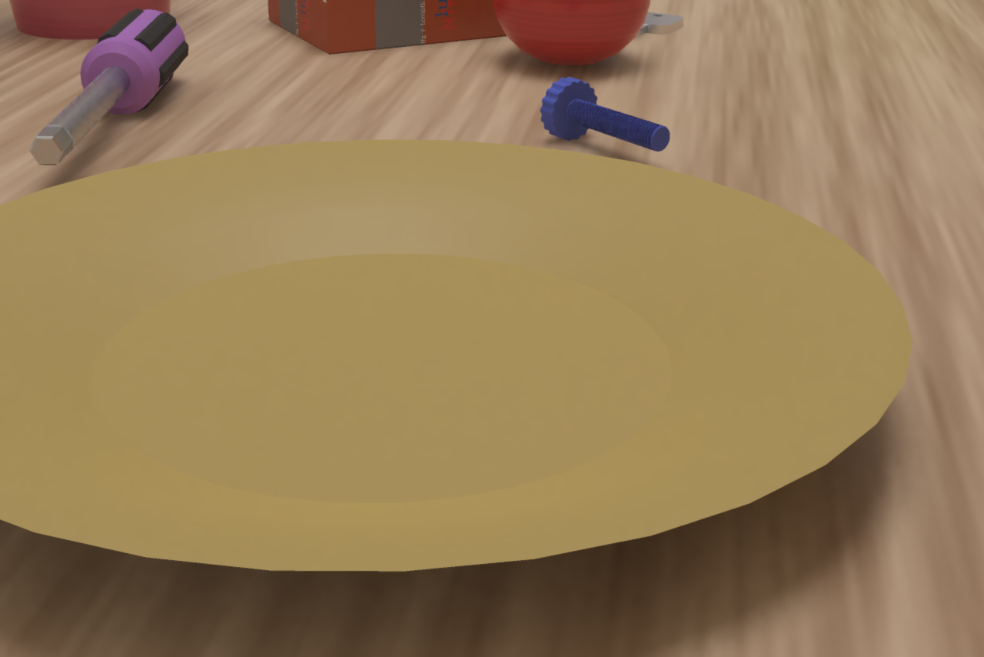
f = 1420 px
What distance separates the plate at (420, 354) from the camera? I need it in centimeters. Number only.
29.3

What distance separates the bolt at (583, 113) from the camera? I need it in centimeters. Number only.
43.9

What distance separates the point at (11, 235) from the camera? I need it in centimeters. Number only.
31.7

